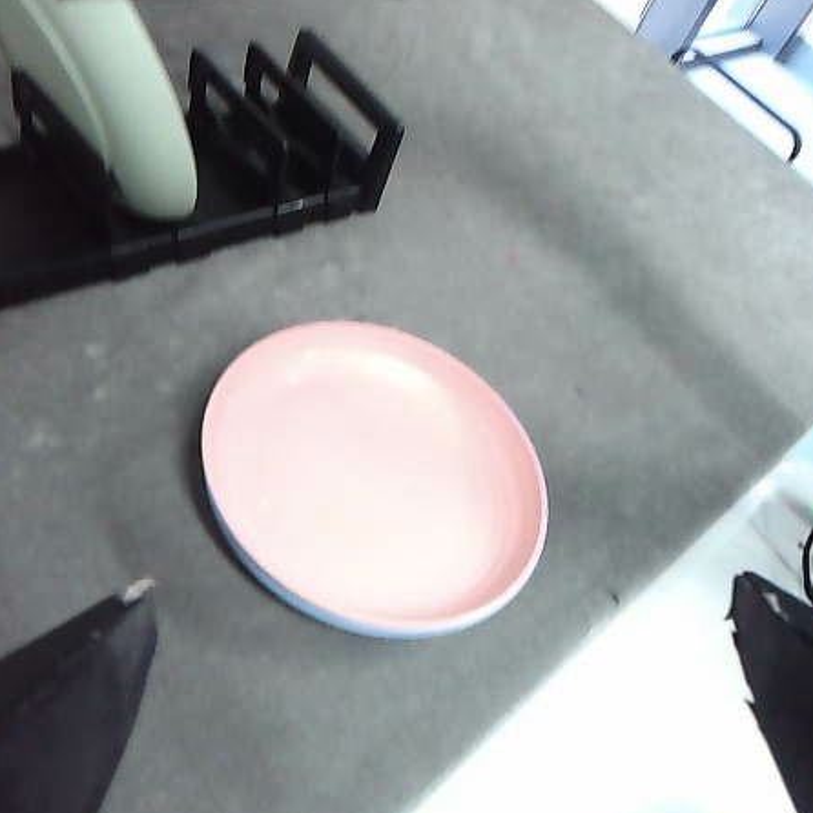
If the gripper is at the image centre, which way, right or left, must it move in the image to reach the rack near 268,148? left
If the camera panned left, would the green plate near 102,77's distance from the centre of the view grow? no
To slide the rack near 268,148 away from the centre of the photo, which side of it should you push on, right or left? right
